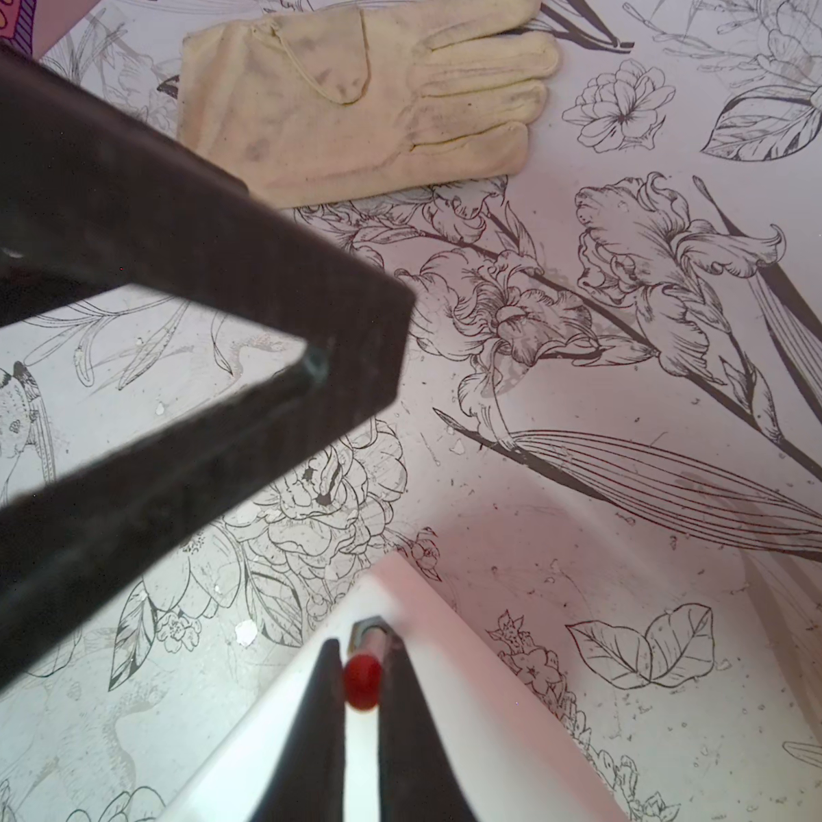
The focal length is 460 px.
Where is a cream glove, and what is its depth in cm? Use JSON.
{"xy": [338, 104], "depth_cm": 29.9}
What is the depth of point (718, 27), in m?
0.28
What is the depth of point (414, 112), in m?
0.29
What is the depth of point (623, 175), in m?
0.27
